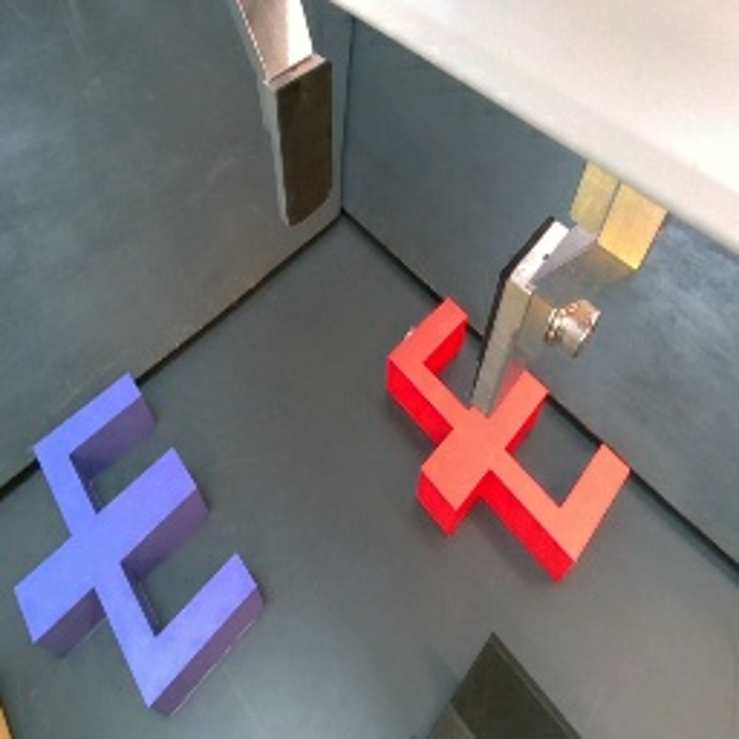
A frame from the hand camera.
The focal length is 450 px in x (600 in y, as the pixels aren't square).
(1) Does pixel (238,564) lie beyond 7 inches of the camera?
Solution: yes
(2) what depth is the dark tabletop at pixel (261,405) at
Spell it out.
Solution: fourteen inches
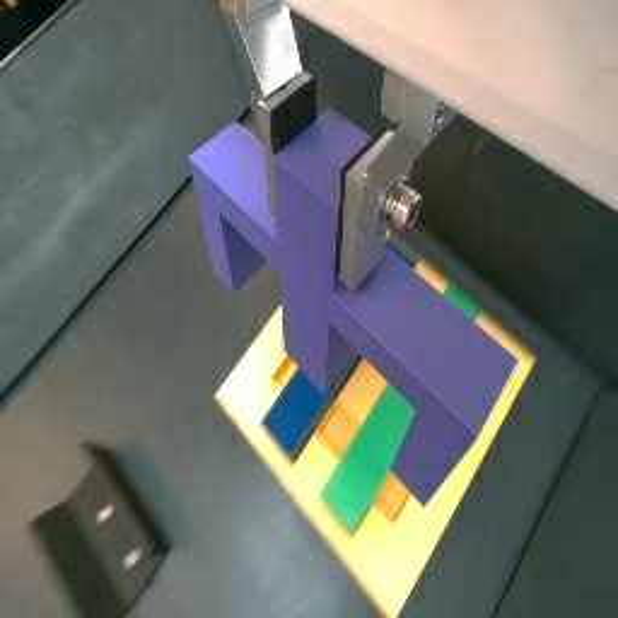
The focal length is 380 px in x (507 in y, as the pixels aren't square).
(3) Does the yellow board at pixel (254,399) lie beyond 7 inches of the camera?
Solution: yes
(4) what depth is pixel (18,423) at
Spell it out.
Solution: eighteen inches
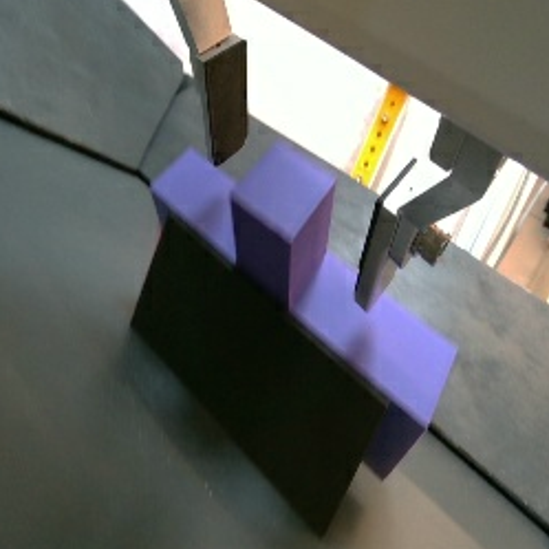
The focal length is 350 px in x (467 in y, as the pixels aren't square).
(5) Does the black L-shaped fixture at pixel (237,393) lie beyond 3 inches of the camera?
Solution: yes
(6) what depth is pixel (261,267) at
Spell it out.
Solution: six inches
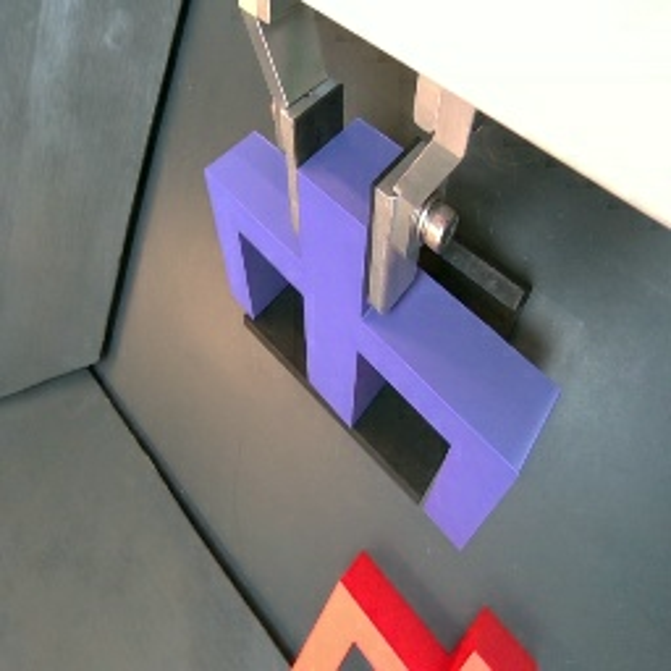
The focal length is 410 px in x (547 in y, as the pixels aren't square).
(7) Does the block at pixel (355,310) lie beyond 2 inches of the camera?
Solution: yes
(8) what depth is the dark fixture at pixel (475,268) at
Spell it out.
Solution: six inches
